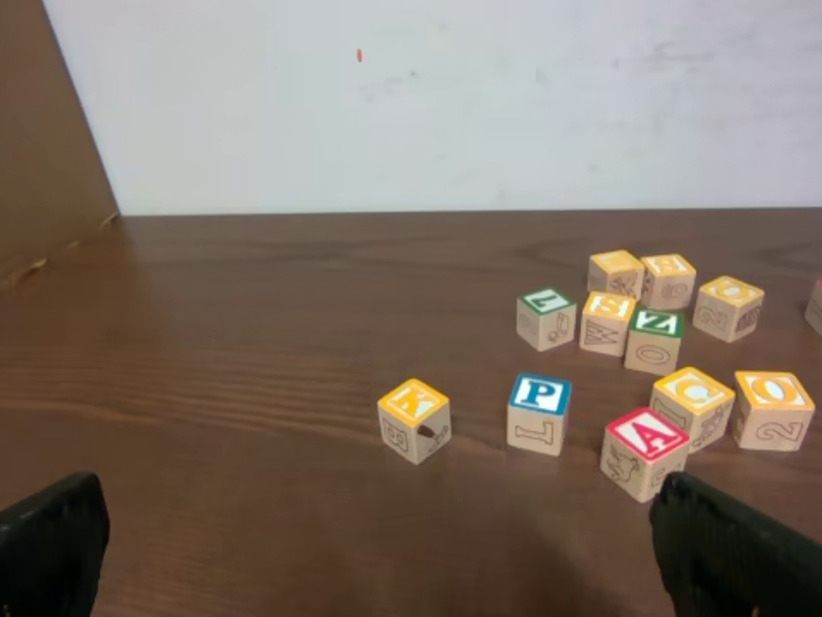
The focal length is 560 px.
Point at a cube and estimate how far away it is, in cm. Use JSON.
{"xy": [540, 393], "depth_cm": 30.9}
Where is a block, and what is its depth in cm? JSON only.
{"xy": [643, 450], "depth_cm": 26.7}
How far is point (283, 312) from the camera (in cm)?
47.4
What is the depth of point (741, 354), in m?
0.362
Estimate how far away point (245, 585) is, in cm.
26.3
